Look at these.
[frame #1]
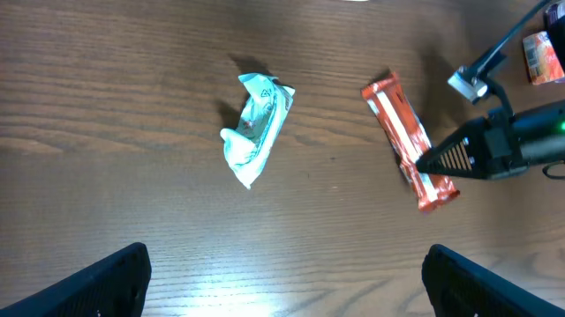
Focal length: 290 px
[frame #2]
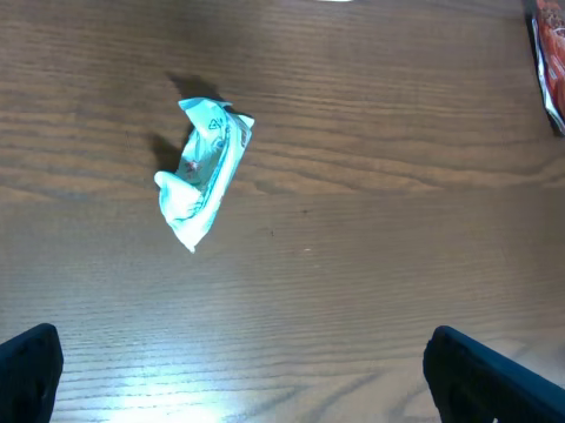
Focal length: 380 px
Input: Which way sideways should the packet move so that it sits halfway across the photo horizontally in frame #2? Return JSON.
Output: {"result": "right"}
